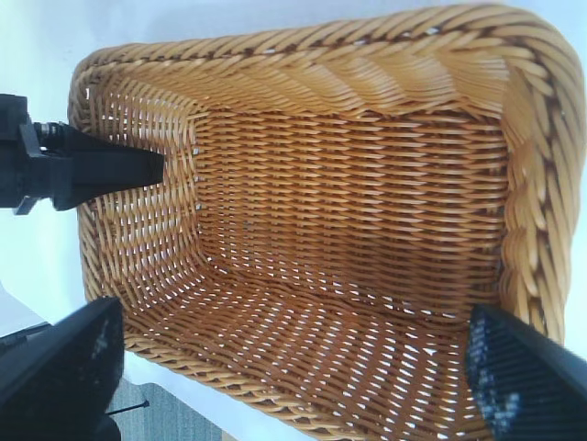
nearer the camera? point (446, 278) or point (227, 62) point (227, 62)
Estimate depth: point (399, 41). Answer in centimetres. 17.3 cm
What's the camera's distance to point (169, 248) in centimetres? 36.7 cm
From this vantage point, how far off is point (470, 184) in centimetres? 25.3 cm
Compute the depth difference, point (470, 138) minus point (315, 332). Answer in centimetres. -3.9 cm
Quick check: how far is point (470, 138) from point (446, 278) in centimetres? 7.9 cm
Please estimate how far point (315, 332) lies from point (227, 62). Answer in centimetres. 16.4 cm
